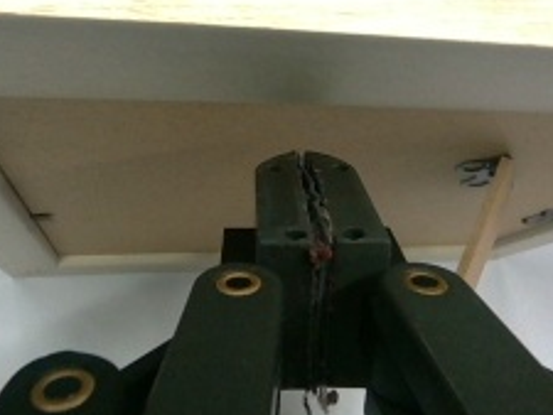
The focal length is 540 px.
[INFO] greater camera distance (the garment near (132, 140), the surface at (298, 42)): No garment visible
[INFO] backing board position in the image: (222, 175)
